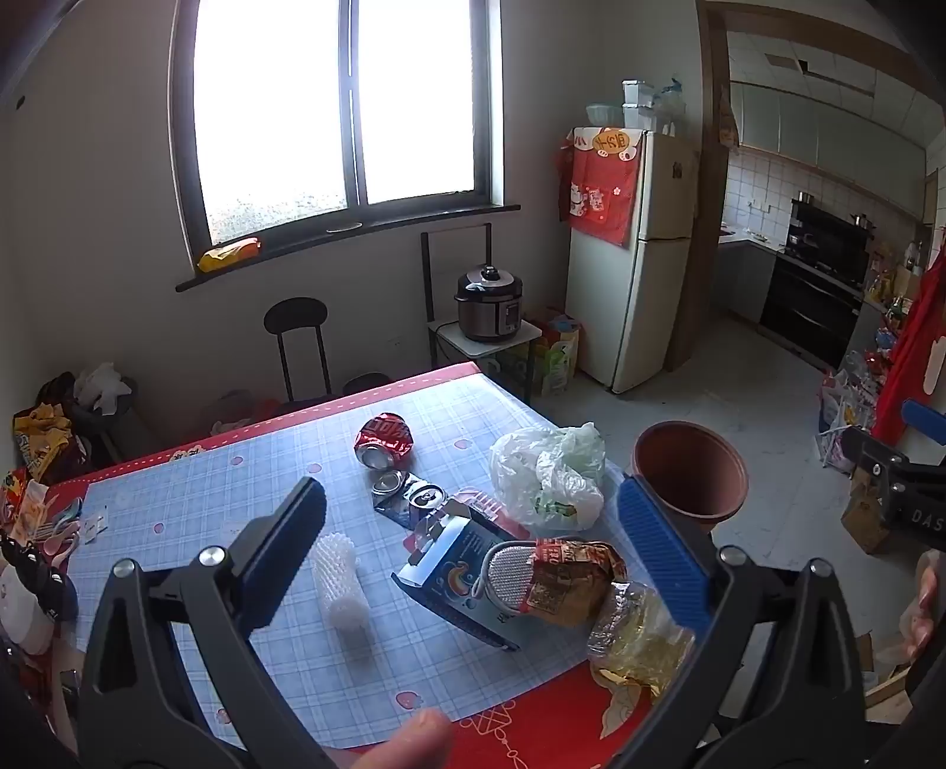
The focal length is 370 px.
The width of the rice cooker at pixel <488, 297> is 26 centimetres.
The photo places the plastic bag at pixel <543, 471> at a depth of 48 centimetres.
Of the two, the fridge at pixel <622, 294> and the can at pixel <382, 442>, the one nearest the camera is the can.
